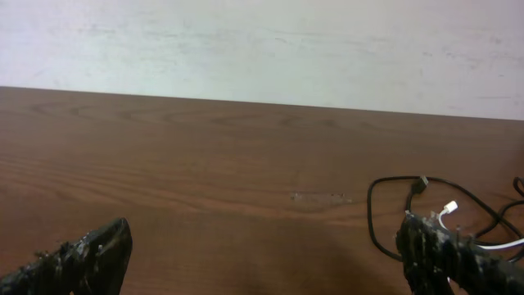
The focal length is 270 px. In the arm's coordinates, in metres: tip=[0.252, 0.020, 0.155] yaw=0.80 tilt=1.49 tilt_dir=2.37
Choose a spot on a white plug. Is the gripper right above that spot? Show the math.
White plug: at (449, 208)
Going straight down, the gripper lands: below the picture
Error right in the picture ≈ 0.247 m
Error up in the picture ≈ 0.197 m
Picture right, in the arm's axes = (cos(yaw), sin(yaw)) = (cos(0.80), sin(0.80)) = (0.697, 0.717)
Picture up, in the arm's axes = (-sin(yaw), cos(yaw)) = (-0.717, 0.697)
Move = error right · picture right + error up · picture up = 0.247 · (0.697, 0.717) + 0.197 · (-0.717, 0.697) = (0.031, 0.314) m
Target = tip + move = (0.252, 0.020) + (0.031, 0.314) = (0.283, 0.334) m
Length of the move = √(0.031² + 0.314²) = 0.316 m
Lined up (within 0.02 m)? 0.316 ≥ 0.02, so no
